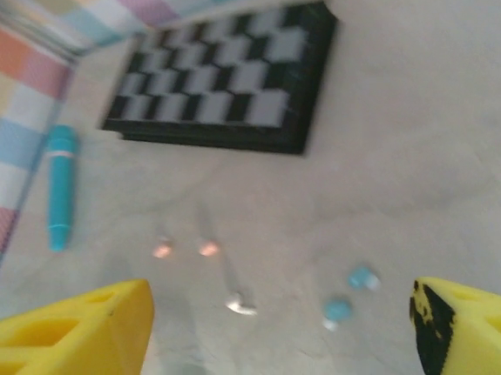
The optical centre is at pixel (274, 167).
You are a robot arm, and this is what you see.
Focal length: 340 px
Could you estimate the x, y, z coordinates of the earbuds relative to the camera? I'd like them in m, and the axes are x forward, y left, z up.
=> (0.291, -0.053, -0.121)
